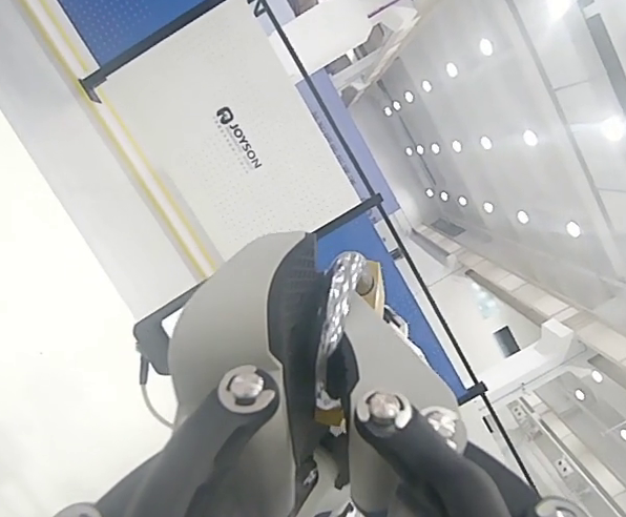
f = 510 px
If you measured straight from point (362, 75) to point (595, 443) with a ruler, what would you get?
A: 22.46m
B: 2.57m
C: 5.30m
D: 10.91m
C
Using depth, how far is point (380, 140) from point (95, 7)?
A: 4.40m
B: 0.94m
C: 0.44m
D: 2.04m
A
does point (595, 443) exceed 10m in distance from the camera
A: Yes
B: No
B
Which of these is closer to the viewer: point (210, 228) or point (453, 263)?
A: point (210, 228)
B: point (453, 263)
A
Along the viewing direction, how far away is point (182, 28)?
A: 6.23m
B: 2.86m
B
